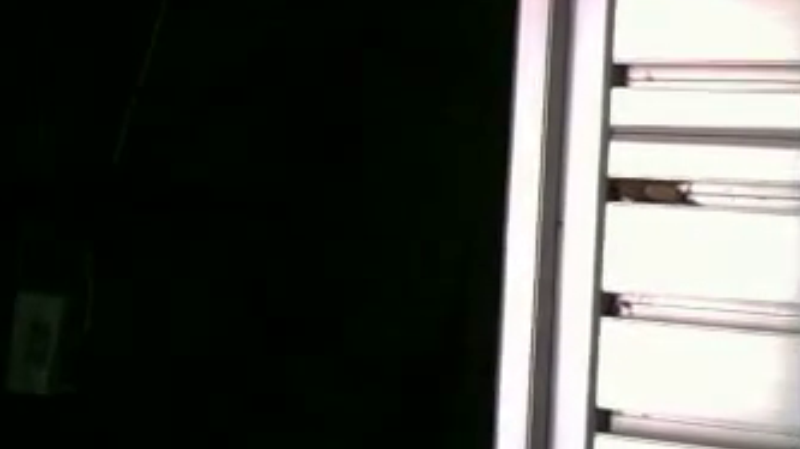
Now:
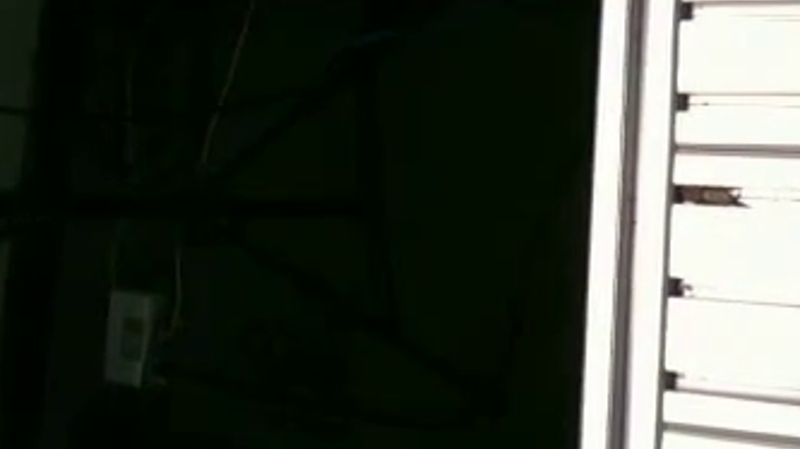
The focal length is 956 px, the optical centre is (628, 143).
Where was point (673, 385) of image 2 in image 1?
[607, 425]
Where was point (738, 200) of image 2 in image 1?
[688, 197]
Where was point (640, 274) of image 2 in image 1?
[566, 288]
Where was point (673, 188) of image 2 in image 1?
[608, 181]
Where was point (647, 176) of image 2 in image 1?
[575, 166]
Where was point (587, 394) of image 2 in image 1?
[500, 439]
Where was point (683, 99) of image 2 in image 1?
[621, 72]
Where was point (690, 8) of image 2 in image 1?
out of view
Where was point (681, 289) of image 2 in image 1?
[617, 306]
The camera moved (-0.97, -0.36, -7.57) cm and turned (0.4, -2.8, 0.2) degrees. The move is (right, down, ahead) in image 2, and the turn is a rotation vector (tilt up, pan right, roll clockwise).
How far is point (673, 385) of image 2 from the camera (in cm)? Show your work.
In image 1: (607, 425)
Lens distortion: small
Corrected for the turn = (607, 425) rotated by (-0.4, 2.8, -0.2) degrees = (655, 432)
Parallax in y = 432 - 385 = 47 px
Pixels from centre = 432 - 143 = 289 px
Depth = (focal length * move down - pixels from centre * move ahead) / parallax = (956 * (-0.36) - 289 * (-7.57)) / 47 = (-344.16 - (-2187.73)) / 47 = 1843.57 / 47 = 39.2 cm
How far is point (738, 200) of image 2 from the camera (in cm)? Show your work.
In image 1: (688, 197)
Lens distortion: small
Corrected for the turn = (688, 197) rotated by (-0.4, 2.8, -0.2) degrees = (735, 204)
Parallax in y = 204 - 200 = 4 px, too small to triangulate
Depth: about 38.3 cm
